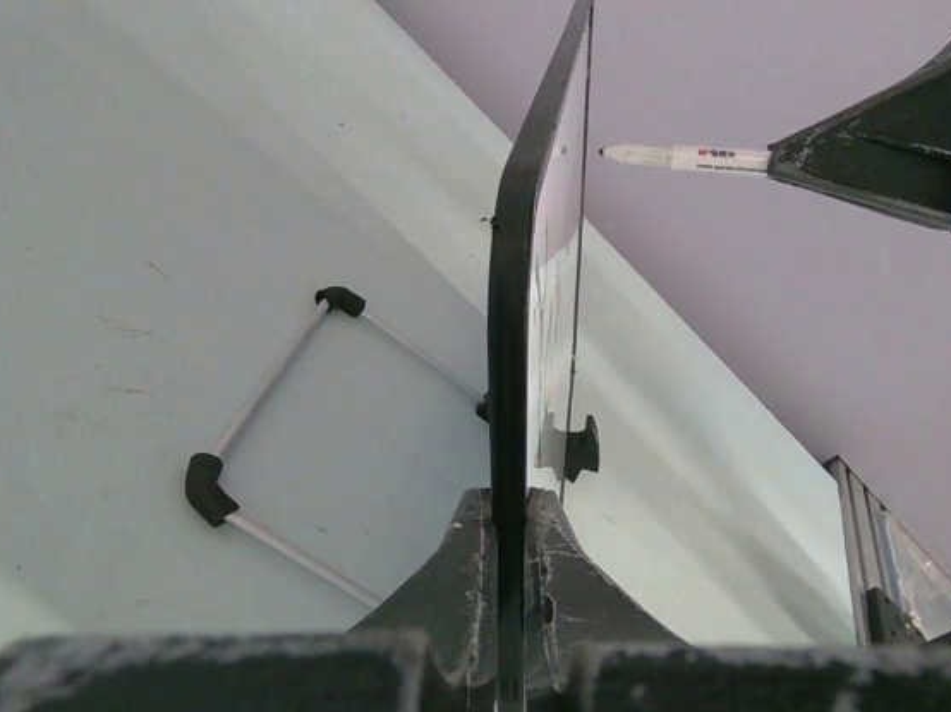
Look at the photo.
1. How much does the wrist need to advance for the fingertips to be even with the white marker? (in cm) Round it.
Approx. 20 centimetres
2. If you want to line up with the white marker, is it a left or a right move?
Right
